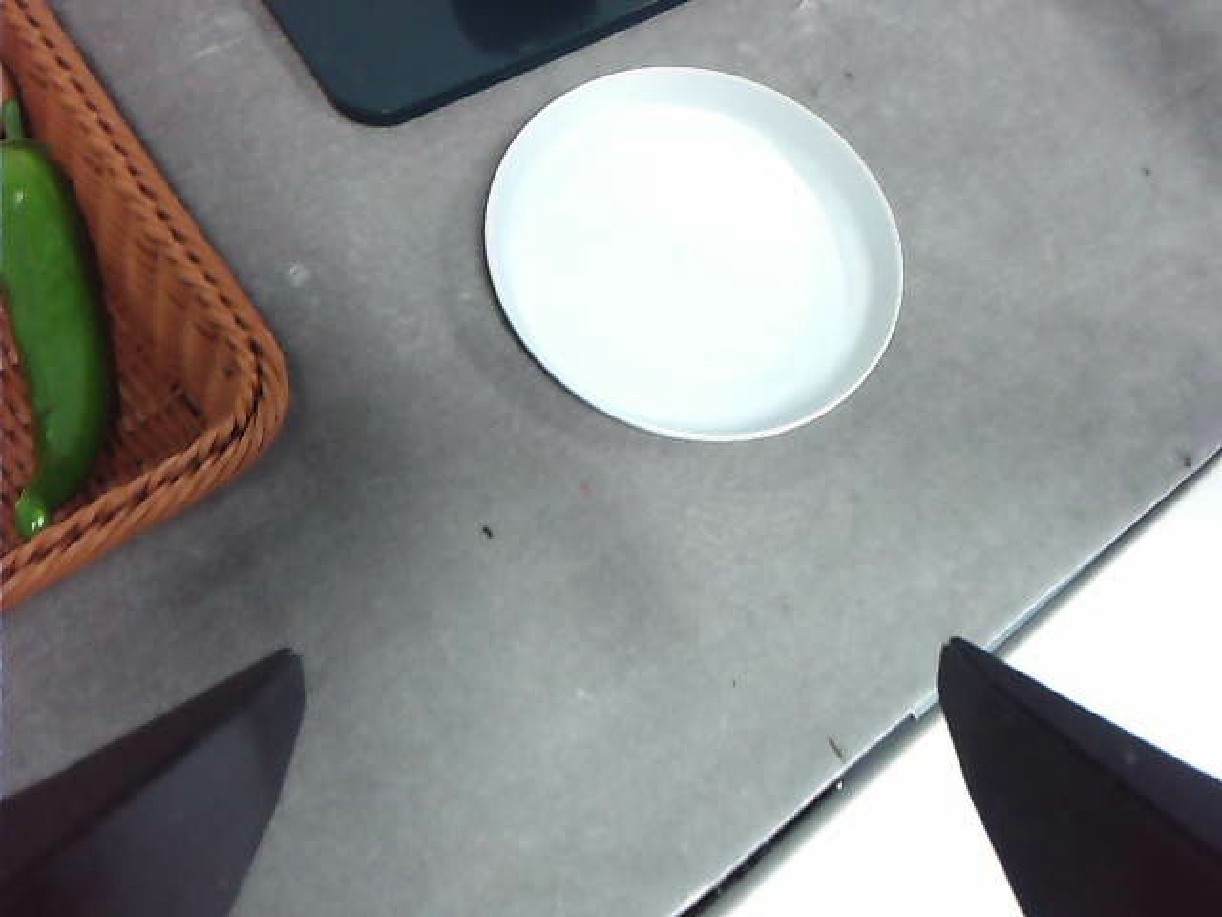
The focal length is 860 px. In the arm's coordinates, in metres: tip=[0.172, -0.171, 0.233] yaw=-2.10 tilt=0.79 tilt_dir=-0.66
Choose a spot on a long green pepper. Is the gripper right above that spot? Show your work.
Long green pepper: pixel (48, 272)
Where the gripper would land: (555, 779)
Offset right in the picture ≈ -0.189 m
Offset up in the picture ≈ 0.166 m
Picture right, in the arm's axes = (cos(yaw), sin(yaw)) = (cos(-2.10), sin(-2.10)) = (-0.505, -0.863)
Picture up, in the arm's axes = (-sin(yaw), cos(yaw)) = (0.863, -0.505)
Move = offset right · picture right + offset up · picture up = -0.189 · (-0.505, -0.863) + 0.166 · (0.863, -0.505) = (0.239, 0.079) m
New position = tip + move = (0.172, -0.171) + (0.239, 0.079) = (0.411, -0.092) m
Length of the move = √(0.239² + 0.079²) = 0.252 m
Lined up (within 0.02 m)? 0.252 ≥ 0.02, so no
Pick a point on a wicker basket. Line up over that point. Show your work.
Wicker basket: pixel (197, 354)
Where the gripper would land: (555, 779)
Offset right in the picture ≈ -0.133 m
Offset up in the picture ≈ 0.139 m
Picture right, in the arm's axes = (cos(yaw), sin(yaw)) = (cos(-2.10), sin(-2.10)) = (-0.505, -0.863)
Picture up, in the arm's axes = (-sin(yaw), cos(yaw)) = (0.863, -0.505)
Move = offset right · picture right + offset up · picture up = -0.133 · (-0.505, -0.863) + 0.139 · (0.863, -0.505) = (0.187, 0.045) m
New position = tip + move = (0.172, -0.171) + (0.187, 0.045) = (0.359, -0.126) m
Length of the move = √(0.187² + 0.045²) = 0.192 m
Lined up to begin with (within 0.02 m)? 0.192 ≥ 0.02, so no
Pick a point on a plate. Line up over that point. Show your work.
Plate: pixel (694, 243)
Where the gripper would land: (555, 779)
Offset right in the picture ≈ 0.057 m
Offset up in the picture ≈ 0.230 m
Picture right, in the arm's axes = (cos(yaw), sin(yaw)) = (cos(-2.10), sin(-2.10)) = (-0.505, -0.863)
Picture up, in the arm's axes = (-sin(yaw), cos(yaw)) = (0.863, -0.505)
Move = offset right · picture right + offset up · picture up = 0.057 · (-0.505, -0.863) + 0.230 · (0.863, -0.505) = (0.170, -0.165) m
New position = tip + move = (0.172, -0.171) + (0.170, -0.165) = (0.342, -0.336) m
Length of the move = √(0.170² + (-0.165)²) = 0.237 m
Lined up to begin with (within 0.02 m)? 0.237 ≥ 0.02, so no
